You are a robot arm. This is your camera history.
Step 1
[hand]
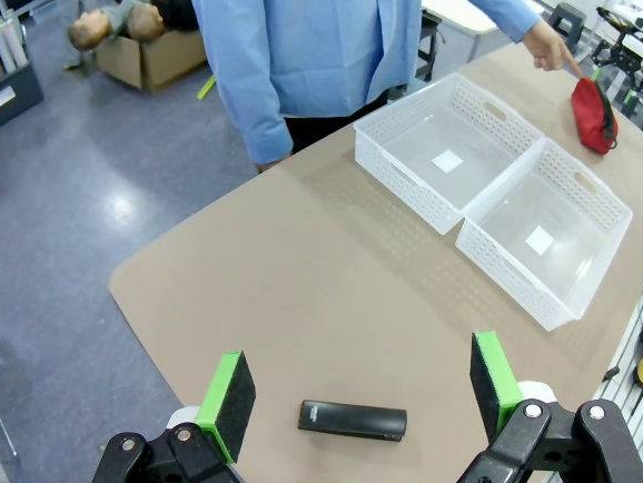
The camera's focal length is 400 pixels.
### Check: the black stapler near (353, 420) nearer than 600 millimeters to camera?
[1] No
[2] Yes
[2]

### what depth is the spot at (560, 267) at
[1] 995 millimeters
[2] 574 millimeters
[2]

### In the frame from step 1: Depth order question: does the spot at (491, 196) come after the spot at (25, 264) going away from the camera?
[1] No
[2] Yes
[1]

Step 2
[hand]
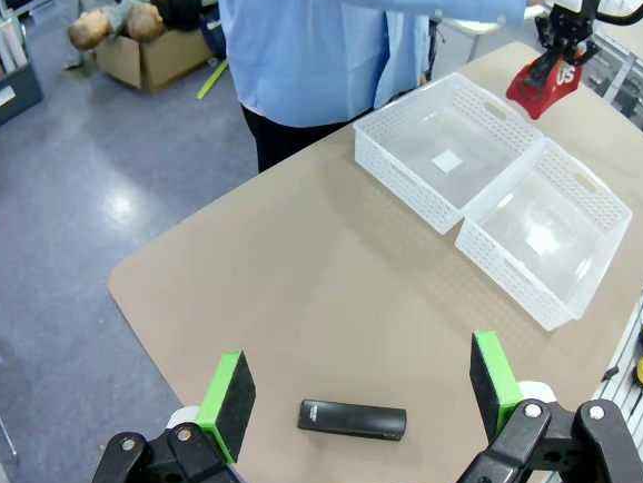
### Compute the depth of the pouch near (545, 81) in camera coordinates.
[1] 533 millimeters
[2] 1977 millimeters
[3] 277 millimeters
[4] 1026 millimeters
[1]

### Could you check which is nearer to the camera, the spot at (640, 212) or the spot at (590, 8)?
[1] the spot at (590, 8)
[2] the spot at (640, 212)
[1]

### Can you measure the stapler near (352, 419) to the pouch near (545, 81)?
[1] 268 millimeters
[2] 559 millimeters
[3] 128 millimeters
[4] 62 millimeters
[2]

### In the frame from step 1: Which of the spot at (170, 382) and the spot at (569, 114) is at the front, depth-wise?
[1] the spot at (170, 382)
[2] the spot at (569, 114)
[1]

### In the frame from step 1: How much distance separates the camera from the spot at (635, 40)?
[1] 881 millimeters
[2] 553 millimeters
[2]

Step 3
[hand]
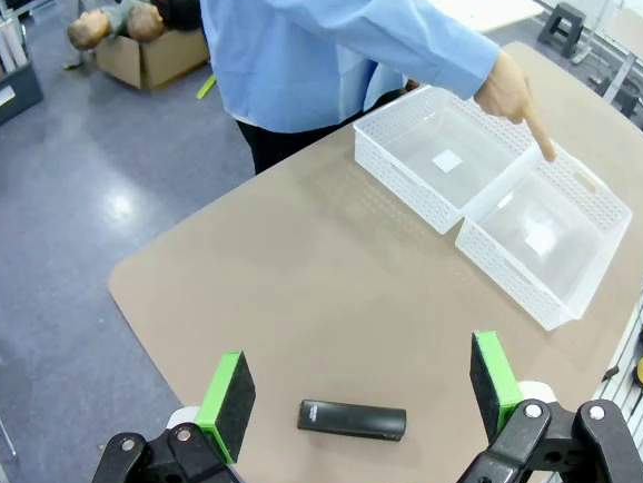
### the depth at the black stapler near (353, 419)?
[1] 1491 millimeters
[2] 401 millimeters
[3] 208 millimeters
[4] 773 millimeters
[2]

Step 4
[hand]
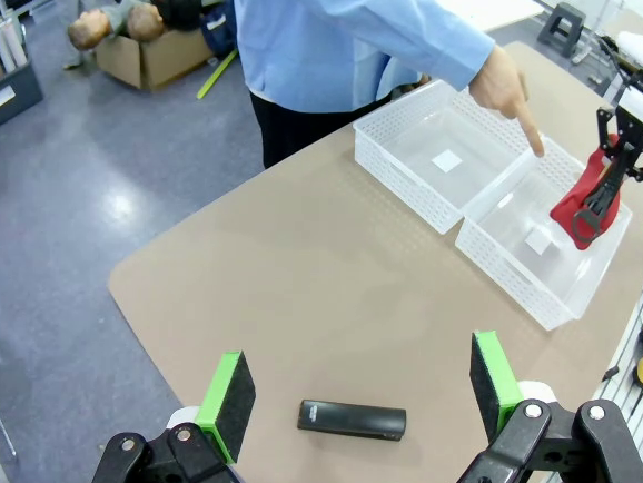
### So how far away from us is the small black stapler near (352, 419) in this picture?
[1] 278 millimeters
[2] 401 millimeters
[2]

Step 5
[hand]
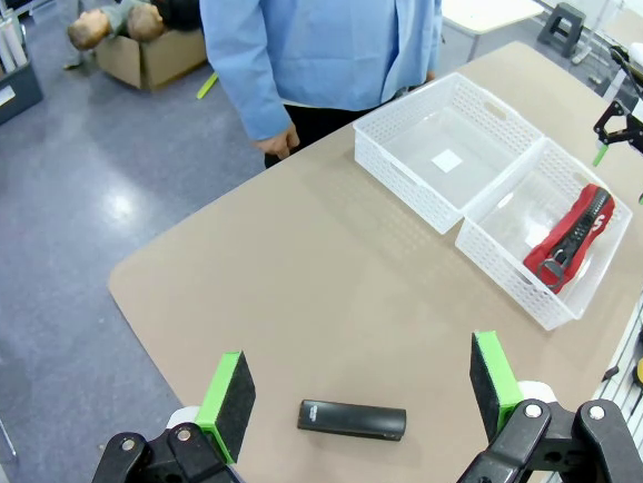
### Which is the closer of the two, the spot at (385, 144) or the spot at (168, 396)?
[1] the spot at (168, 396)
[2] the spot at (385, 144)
[2]

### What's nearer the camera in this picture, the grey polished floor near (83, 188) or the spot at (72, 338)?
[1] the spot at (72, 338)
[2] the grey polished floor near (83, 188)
[1]

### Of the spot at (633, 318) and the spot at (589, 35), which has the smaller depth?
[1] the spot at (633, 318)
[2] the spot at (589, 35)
[1]

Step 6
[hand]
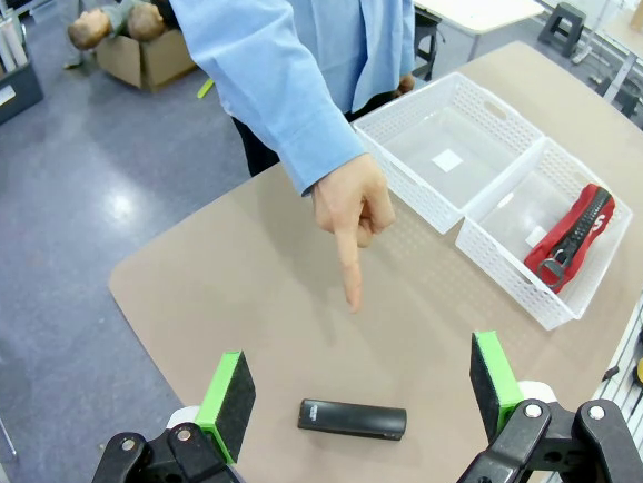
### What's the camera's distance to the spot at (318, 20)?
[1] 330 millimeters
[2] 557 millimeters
[2]

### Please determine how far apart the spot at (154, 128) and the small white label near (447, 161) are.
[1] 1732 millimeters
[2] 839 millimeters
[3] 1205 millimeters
[1]

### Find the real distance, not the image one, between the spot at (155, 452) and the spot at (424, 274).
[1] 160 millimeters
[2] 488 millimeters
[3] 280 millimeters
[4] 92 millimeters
[2]

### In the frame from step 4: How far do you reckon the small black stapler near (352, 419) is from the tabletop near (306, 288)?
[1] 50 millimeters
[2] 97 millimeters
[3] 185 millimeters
[3]

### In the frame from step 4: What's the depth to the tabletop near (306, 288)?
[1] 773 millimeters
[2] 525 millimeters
[2]

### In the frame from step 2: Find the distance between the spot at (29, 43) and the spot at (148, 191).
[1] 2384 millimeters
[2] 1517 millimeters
[1]

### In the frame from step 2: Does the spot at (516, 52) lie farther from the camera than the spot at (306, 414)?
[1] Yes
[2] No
[1]

